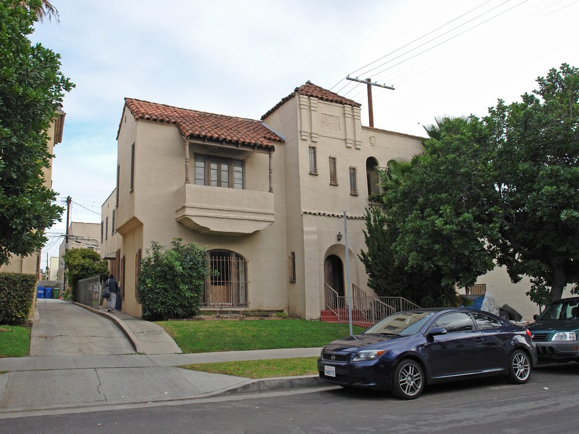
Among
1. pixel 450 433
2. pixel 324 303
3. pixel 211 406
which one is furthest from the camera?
pixel 324 303

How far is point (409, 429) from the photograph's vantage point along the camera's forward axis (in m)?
6.05

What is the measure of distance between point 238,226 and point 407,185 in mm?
6251

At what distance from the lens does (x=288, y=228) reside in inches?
789

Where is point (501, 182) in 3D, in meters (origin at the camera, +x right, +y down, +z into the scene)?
(5.98, -0.98, 14.07)

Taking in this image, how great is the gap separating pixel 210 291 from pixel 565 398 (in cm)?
1258

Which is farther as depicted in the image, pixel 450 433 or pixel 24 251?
pixel 24 251

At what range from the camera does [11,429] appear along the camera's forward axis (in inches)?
241

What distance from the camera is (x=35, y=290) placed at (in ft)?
50.3

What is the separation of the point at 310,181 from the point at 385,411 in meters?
13.5

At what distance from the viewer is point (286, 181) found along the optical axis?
20375mm

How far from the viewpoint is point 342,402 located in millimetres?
7758

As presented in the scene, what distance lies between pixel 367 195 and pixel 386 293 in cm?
526

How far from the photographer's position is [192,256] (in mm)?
16721

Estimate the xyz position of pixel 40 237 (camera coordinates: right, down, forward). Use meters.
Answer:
(-4.37, 0.35, 8.77)

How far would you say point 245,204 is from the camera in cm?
1836

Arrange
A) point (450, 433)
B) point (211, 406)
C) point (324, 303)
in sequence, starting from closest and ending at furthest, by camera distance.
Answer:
point (450, 433)
point (211, 406)
point (324, 303)

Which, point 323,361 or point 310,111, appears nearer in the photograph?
point 323,361

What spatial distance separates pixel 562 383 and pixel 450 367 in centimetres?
243

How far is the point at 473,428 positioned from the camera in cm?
606

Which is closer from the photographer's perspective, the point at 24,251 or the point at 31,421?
the point at 31,421

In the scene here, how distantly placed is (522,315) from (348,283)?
17126 mm

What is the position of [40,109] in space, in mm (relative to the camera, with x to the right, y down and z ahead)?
(-4414, -1911, 8862)
